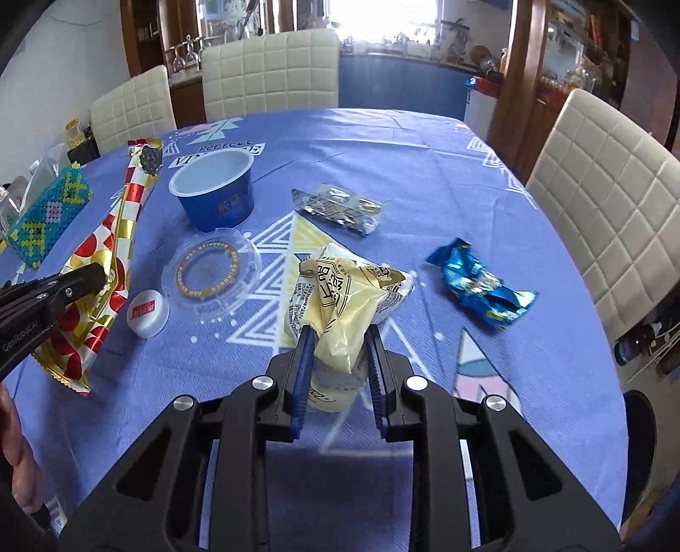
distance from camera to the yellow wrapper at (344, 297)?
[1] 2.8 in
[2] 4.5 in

2

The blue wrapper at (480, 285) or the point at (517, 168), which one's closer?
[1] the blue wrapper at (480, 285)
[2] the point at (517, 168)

1

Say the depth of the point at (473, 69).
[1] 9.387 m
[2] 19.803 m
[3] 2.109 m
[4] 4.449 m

3

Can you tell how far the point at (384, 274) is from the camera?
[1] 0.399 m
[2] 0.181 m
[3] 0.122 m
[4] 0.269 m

3

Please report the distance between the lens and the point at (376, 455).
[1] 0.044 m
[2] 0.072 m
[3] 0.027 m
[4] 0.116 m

4

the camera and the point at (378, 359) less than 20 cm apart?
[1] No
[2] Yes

2

